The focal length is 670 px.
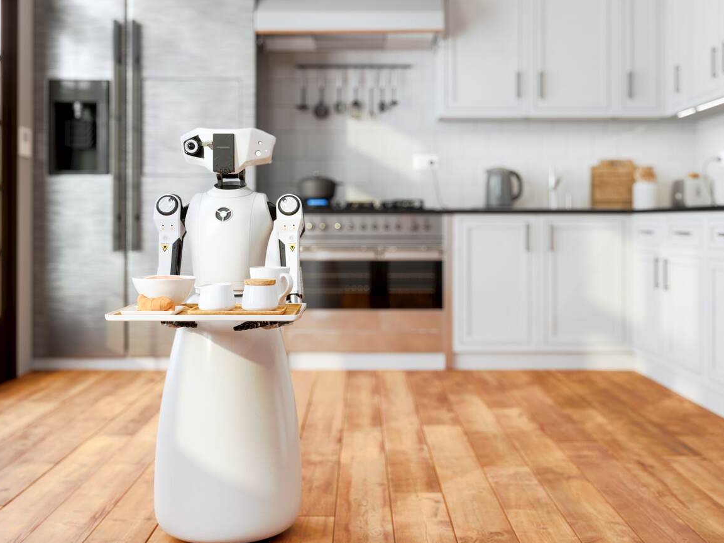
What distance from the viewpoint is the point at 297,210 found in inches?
73.9

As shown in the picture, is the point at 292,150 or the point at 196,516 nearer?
the point at 196,516

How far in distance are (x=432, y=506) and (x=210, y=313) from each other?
38.1 inches

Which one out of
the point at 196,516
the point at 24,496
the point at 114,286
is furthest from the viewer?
the point at 114,286

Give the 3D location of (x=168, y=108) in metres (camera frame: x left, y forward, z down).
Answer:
(1.16, 4.03, -0.97)

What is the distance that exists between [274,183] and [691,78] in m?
2.70

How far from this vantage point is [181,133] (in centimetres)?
402

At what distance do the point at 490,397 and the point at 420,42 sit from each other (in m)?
2.35

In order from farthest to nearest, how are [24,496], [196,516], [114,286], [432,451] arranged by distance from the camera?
1. [114,286]
2. [432,451]
3. [24,496]
4. [196,516]

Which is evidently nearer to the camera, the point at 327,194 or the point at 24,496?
the point at 24,496

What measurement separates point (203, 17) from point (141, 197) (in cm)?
113

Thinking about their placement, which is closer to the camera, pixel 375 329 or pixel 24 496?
pixel 24 496

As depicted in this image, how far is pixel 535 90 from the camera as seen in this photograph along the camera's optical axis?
432cm

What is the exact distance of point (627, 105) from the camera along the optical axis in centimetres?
432

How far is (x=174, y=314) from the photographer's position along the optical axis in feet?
5.10

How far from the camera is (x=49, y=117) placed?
3937 mm

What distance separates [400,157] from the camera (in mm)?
4704

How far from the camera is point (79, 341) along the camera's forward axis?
4.02 metres

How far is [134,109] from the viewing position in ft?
13.1

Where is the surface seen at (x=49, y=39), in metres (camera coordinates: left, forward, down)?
(1.82, 3.93, -1.35)

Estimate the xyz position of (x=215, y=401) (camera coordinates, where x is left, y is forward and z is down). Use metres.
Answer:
(0.37, 1.73, 0.33)

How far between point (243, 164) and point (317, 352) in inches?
93.8

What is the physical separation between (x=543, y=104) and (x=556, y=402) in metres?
2.00
